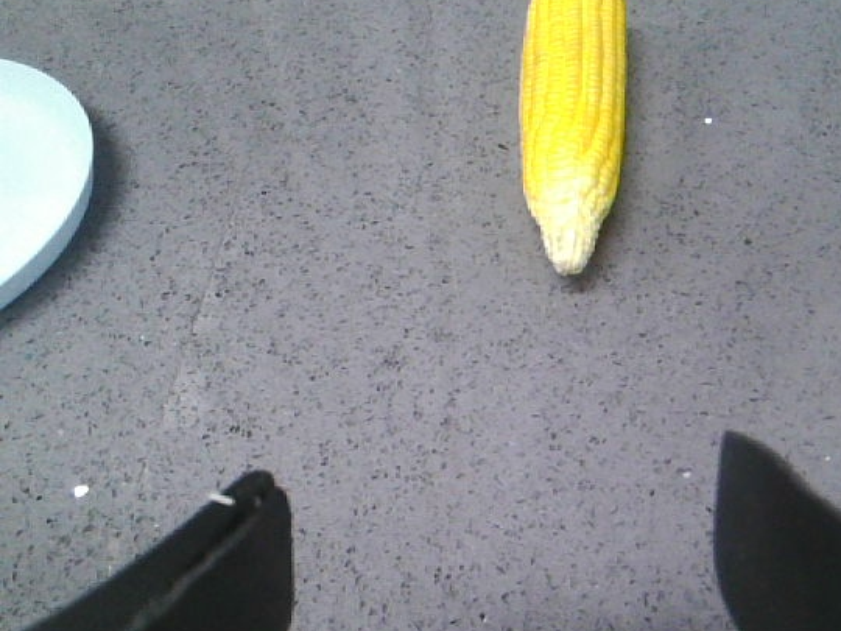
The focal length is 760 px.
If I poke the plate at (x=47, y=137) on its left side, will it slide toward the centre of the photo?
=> Yes.
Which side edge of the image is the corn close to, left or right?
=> Right.
